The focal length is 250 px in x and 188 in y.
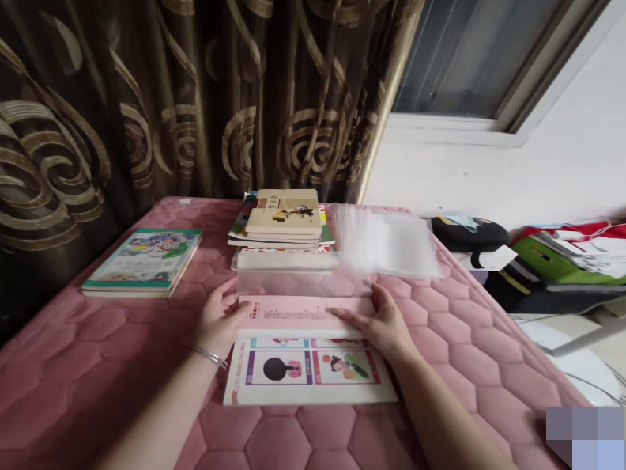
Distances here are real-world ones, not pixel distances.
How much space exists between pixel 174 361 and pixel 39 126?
500 millimetres

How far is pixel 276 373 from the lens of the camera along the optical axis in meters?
0.346

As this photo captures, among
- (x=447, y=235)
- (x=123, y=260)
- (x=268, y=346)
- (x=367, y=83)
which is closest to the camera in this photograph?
(x=268, y=346)

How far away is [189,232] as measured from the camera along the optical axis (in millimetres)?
570

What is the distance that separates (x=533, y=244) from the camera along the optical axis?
123.4 centimetres

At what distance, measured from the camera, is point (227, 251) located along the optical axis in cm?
56.2

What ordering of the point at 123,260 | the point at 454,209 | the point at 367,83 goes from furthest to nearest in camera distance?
the point at 454,209, the point at 367,83, the point at 123,260

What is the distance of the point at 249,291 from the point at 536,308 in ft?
4.801

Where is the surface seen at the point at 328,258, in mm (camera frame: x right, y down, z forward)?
(29, 64, 549)

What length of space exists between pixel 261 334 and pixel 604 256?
1455 mm

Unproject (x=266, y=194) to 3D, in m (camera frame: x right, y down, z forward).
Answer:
(-0.118, -0.135, 0.600)

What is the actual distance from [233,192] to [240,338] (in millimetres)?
572

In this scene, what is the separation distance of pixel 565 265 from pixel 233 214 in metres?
1.376

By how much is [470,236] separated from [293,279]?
30.93 inches

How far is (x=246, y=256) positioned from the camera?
1.691ft

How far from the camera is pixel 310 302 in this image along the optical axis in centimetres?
40.2

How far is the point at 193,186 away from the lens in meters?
0.769

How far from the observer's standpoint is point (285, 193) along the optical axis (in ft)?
1.983

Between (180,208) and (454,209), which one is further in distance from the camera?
(454,209)

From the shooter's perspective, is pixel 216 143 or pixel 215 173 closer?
pixel 216 143

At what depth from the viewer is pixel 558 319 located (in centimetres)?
125.5

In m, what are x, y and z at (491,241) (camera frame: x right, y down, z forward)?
(0.670, 0.030, 1.018)
